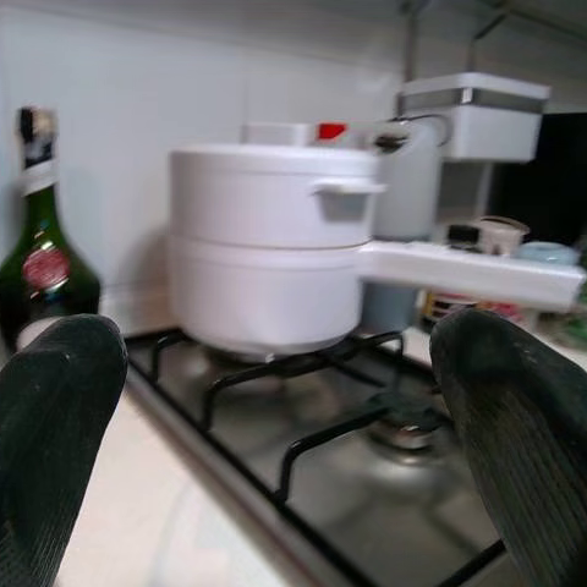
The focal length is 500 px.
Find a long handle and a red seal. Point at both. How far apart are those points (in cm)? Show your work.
Long handle: pixel (542, 286), depth ≈ 37.6 cm
Red seal: pixel (47, 268), depth ≈ 42.9 cm
Offset across the image ≈ 39.8 cm
Depth offset = 42.9 − 37.6 = 5.3 cm
Distance = √(offset across the image² + depth offset²) = √(39.8² + 5.3²) = 40.2 cm
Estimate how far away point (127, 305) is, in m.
0.580
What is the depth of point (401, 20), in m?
0.745
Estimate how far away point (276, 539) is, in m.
0.280
